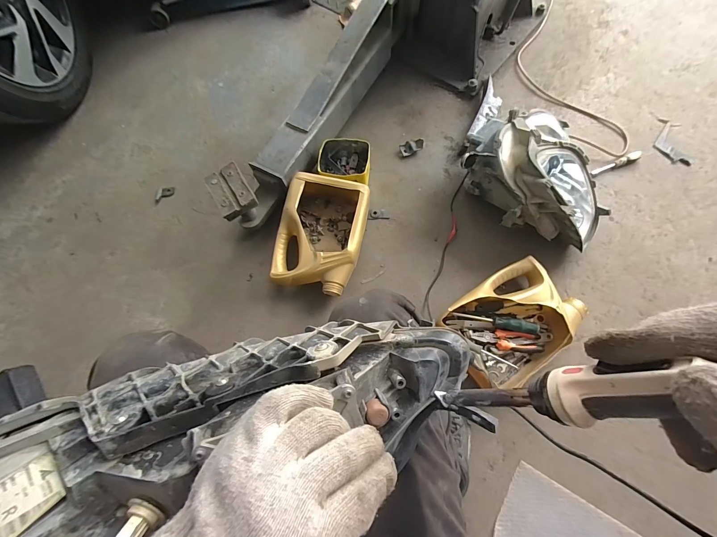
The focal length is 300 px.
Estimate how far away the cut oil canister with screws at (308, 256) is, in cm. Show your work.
Endpoints: (348, 180), (323, 293)
Actual span ≈ 29.5 cm
Span in pixels = √((348 - 323)² + (293 - 180)²) = 116 px
Depth = focal length · actual span / span in pixels = 300 · 29.5 / 116 = 76.3 cm
